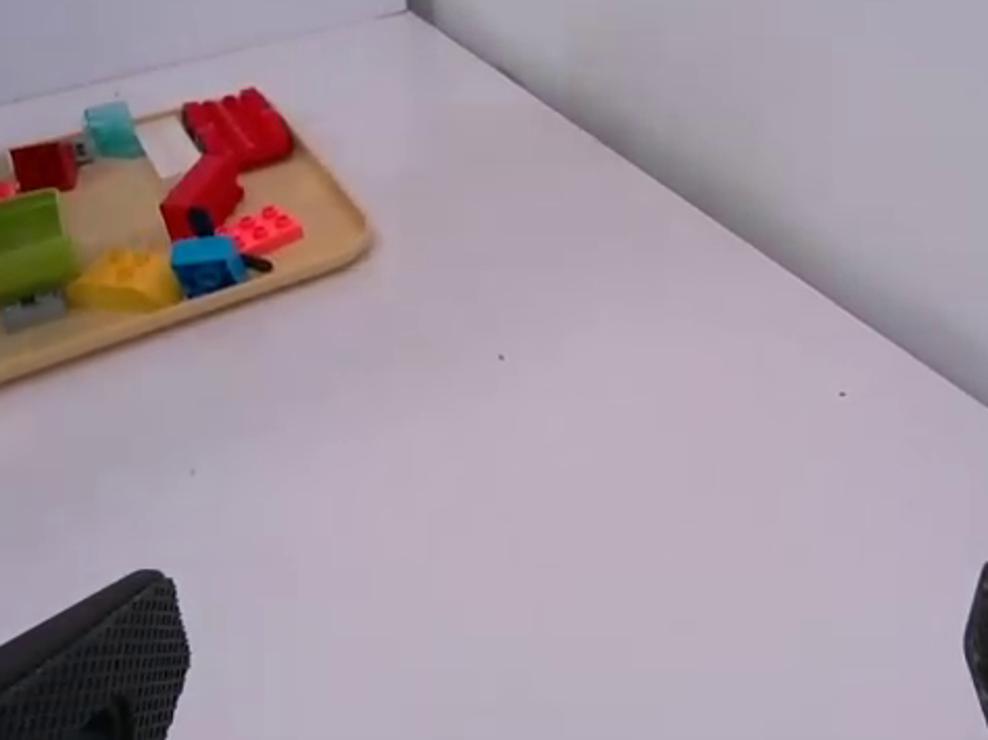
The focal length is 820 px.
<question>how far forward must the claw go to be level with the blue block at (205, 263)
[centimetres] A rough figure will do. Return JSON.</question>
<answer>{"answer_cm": 35}</answer>
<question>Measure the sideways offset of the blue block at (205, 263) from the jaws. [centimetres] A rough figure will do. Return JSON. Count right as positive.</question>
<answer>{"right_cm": -20}</answer>
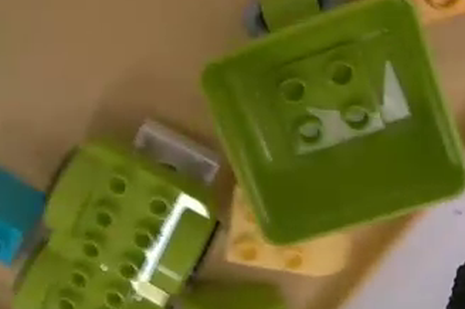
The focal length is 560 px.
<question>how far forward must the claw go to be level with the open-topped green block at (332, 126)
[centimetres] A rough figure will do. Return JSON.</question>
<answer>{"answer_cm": 9}</answer>
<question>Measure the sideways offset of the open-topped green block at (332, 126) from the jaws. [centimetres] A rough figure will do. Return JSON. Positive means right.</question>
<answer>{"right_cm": 5}</answer>
